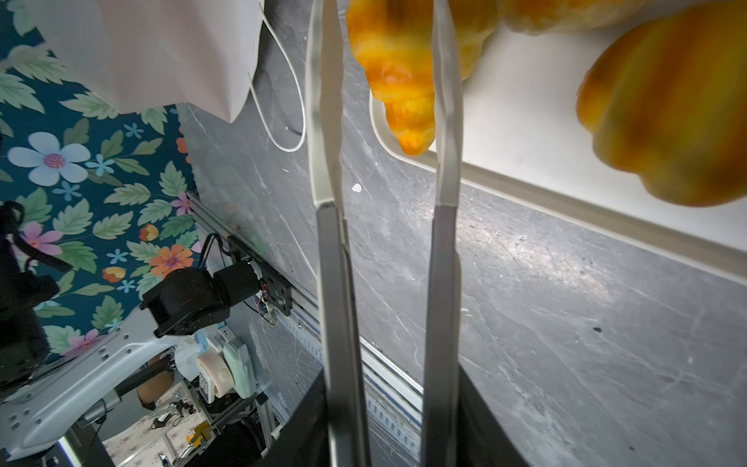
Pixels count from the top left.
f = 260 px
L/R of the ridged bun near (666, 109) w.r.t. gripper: right
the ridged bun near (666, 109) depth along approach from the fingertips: 3.6 cm
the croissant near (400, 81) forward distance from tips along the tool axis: 7.7 cm
